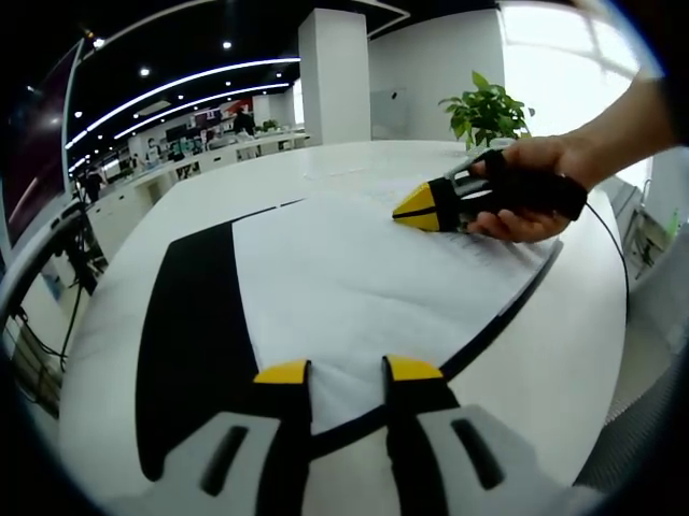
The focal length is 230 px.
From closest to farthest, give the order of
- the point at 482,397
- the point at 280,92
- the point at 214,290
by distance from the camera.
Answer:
1. the point at 482,397
2. the point at 214,290
3. the point at 280,92

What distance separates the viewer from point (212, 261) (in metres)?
0.221

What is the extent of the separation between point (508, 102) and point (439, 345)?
3.169 feet

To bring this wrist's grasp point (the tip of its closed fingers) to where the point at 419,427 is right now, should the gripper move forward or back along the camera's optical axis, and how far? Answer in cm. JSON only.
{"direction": "back", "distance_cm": 6.1}

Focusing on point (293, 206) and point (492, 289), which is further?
point (293, 206)

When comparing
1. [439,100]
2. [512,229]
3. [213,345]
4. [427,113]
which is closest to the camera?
[213,345]

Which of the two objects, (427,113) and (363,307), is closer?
(363,307)

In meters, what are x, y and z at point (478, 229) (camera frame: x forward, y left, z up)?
(0.189, -0.125, 0.027)

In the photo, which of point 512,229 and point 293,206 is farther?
point 293,206

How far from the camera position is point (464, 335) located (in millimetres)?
127

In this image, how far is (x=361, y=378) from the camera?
0.371ft

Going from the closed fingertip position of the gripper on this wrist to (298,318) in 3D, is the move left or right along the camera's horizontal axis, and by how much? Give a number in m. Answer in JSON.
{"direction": "left", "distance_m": 0.037}

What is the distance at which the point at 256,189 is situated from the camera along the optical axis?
17.04 inches

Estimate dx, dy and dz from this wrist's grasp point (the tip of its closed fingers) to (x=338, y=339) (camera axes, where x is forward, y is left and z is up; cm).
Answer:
(2.0, 0.9, 0.8)

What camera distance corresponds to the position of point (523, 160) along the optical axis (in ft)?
0.493

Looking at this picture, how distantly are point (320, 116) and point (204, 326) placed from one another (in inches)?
112.21

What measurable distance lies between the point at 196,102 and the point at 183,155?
2.031 metres

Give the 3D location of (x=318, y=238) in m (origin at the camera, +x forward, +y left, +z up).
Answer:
(0.239, 0.031, 0.021)

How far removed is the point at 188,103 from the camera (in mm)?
4104

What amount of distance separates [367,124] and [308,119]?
2.653 feet

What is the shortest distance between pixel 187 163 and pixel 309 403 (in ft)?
8.175

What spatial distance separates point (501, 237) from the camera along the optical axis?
0.172m

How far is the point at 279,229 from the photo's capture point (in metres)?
0.265

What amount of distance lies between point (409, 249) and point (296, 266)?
10.5cm

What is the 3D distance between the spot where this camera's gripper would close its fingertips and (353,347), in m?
0.015

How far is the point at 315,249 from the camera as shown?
8.72 inches

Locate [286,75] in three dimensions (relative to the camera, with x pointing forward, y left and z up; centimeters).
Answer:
(479.1, 173.0, 526.7)
